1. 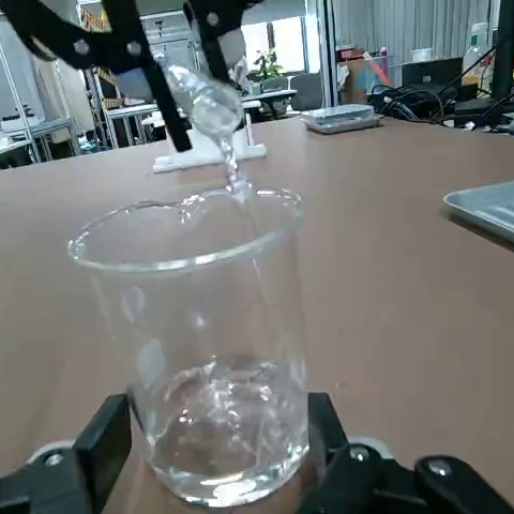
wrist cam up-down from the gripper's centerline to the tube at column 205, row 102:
up by 13 centimetres
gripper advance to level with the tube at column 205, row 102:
9 centimetres
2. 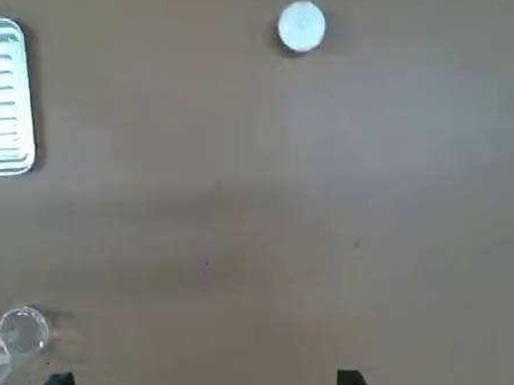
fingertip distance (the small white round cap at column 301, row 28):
44 centimetres
